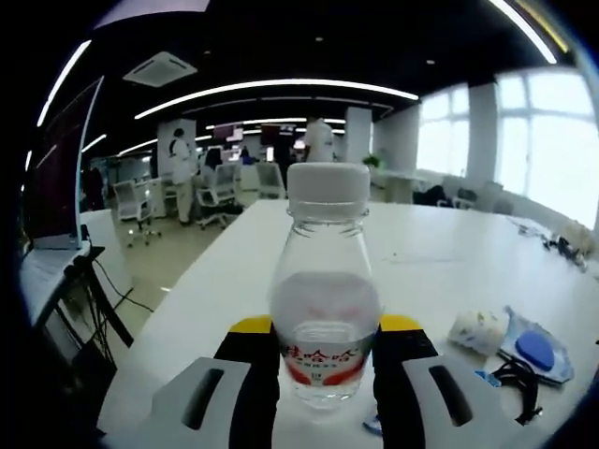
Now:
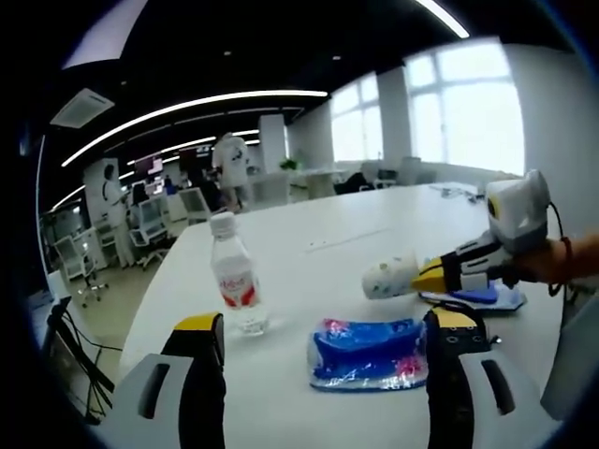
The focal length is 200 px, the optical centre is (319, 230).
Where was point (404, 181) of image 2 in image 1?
[483, 207]
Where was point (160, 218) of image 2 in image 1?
[231, 184]
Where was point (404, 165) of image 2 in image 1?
[485, 189]
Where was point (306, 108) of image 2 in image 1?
[395, 108]
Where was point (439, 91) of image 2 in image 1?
[528, 117]
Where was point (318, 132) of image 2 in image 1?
[404, 135]
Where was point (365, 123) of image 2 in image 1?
[452, 135]
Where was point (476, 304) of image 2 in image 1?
[537, 368]
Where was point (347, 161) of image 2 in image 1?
[429, 171]
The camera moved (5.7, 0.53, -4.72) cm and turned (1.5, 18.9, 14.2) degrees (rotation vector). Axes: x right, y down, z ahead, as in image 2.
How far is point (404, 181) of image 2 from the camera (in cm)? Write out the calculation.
Match in image 1: (483, 207)
Lens distortion: too large to triangulate
Depth ≈ 220.2 cm
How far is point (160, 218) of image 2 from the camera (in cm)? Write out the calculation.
Match in image 1: (231, 184)
Lens distortion: too large to triangulate
Depth ≈ 219.8 cm
